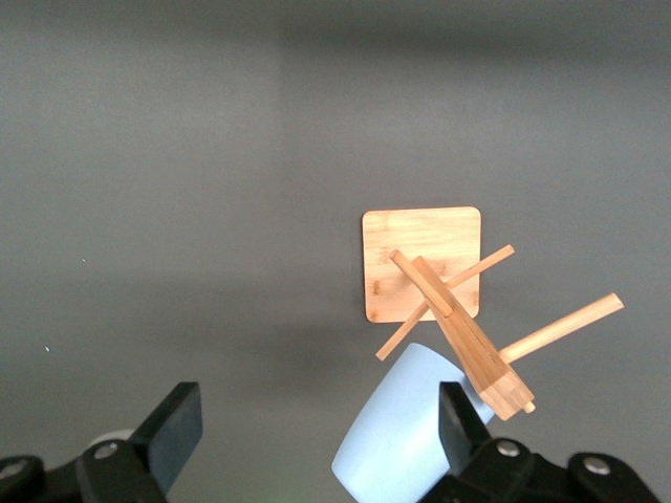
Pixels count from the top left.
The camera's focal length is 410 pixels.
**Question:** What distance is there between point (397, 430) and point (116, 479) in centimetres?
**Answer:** 20.7

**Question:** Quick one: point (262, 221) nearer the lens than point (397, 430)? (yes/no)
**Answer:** no

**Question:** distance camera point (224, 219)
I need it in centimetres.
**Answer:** 57.2

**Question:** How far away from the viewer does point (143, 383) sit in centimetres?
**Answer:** 62.4

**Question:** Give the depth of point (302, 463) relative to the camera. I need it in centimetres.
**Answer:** 64.8

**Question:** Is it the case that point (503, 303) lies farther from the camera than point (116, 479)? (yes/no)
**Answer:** yes

